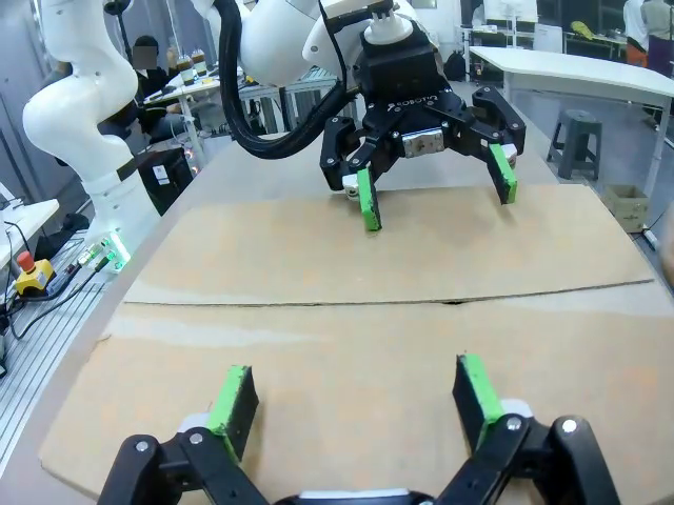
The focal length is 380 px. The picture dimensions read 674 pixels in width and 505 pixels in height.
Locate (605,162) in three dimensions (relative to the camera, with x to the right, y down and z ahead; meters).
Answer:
(1.833, -0.684, 2.170)

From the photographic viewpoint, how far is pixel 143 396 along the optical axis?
0.524ft

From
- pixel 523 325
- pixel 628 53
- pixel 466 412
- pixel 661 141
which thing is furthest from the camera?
pixel 628 53

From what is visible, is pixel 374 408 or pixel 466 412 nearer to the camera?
pixel 466 412

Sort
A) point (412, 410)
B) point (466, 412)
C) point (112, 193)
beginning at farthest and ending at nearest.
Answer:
point (112, 193) > point (412, 410) > point (466, 412)

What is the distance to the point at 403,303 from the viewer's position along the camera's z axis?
0.186 metres

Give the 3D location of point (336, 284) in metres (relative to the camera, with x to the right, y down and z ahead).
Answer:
(-0.003, 0.013, 0.203)

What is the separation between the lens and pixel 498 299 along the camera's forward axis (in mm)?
178

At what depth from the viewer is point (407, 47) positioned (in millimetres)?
247

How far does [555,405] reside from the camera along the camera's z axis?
0.415 feet

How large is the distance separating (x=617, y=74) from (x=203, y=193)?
1.597 meters

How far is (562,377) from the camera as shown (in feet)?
0.445

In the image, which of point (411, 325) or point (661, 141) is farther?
point (661, 141)

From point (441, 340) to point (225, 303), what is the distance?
0.116m

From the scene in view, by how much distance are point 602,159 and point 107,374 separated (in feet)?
9.615

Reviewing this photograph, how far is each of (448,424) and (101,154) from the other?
2.166 ft

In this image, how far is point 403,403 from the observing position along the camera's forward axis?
140 millimetres

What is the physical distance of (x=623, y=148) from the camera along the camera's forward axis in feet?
7.656

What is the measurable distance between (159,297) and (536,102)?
3801 millimetres

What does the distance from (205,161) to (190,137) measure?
185 mm

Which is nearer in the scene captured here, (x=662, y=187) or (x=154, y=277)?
(x=154, y=277)

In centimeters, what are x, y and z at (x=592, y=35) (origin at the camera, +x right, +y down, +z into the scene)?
(343.0, -309.3, 378.1)

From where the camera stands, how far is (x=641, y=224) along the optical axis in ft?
4.837
